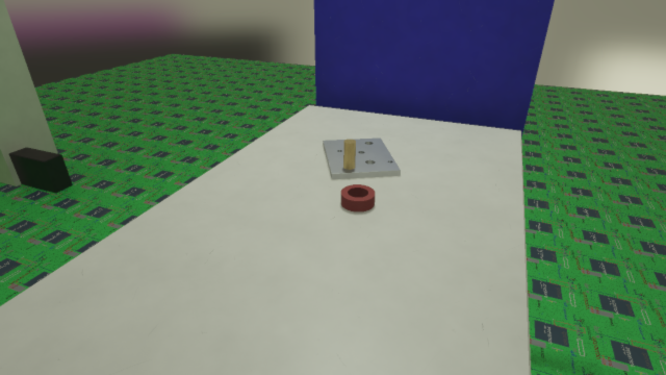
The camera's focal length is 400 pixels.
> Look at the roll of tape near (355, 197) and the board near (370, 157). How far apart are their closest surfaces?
Approximately 0.058 m.
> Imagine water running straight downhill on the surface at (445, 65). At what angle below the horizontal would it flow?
Approximately 90 degrees.
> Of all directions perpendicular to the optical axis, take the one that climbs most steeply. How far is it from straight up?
Approximately 28 degrees.
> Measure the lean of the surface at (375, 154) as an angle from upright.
Approximately 90 degrees.
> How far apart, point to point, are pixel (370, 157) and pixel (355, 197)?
Approximately 0.167 m.
